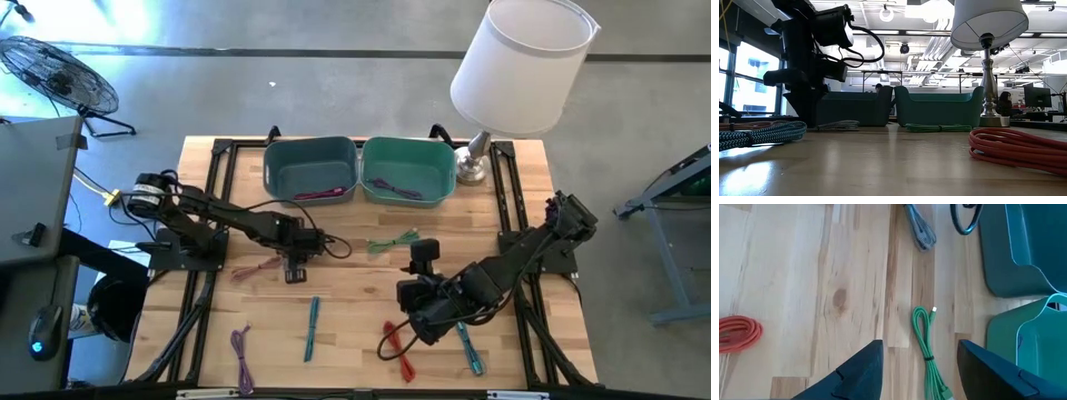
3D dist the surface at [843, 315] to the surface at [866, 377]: 25 centimeters
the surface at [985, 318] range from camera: 44 centimeters
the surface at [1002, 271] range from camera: 40 centimeters
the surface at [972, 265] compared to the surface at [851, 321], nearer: the surface at [851, 321]
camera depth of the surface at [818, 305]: 31 centimeters
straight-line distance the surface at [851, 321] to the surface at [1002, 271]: 27 centimeters
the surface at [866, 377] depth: 7 centimeters
